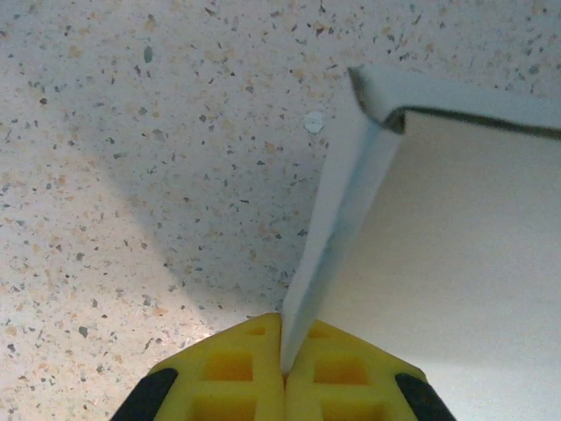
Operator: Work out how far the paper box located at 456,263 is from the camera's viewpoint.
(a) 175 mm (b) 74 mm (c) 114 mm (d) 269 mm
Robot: c
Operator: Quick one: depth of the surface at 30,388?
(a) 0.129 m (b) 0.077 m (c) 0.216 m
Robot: a
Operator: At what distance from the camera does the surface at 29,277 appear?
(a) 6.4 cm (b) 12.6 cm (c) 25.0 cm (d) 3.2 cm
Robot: b
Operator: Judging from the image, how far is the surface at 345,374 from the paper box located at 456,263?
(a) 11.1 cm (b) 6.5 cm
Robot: b
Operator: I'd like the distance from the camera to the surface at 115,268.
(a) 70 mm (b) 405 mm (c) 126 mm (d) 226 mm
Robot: c
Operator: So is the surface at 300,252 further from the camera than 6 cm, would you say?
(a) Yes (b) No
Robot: a
